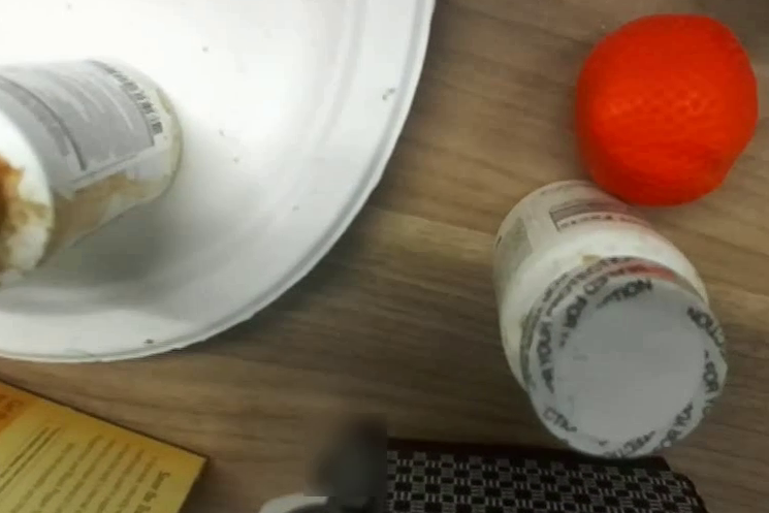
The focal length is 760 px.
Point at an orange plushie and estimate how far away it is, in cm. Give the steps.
Pixel: (666, 108)
Edges: (666, 14), (666, 205)
Apparent span = 205 - 14 = 191 px
Actual span ~ 4.4 cm
Distance = focal length * actual span / apparent span = 760 * 4.4 / 191 = 17.5 cm
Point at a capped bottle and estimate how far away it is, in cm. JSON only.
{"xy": [83, 139], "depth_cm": 15.7}
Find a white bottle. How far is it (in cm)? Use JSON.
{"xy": [610, 328], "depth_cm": 13.8}
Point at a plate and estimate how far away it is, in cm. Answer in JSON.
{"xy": [280, 173], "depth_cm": 20.7}
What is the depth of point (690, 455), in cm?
25.2
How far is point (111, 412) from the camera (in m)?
0.247
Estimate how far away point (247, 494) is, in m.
0.259
